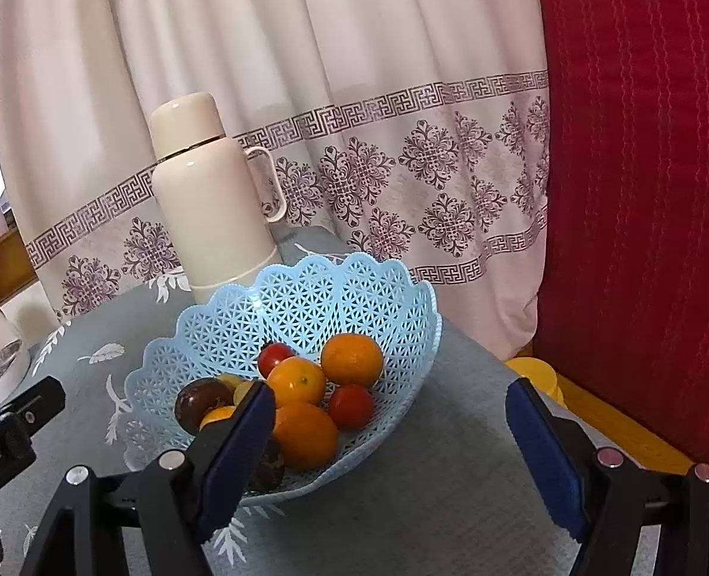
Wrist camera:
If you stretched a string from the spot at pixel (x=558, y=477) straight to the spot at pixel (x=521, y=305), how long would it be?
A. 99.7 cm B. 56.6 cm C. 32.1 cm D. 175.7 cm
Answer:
A
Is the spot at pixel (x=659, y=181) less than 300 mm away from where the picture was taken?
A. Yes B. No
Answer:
B
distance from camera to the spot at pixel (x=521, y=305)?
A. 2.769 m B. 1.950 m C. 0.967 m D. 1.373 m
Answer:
C
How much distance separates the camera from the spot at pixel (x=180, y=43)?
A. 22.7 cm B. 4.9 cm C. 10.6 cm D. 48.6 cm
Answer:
D
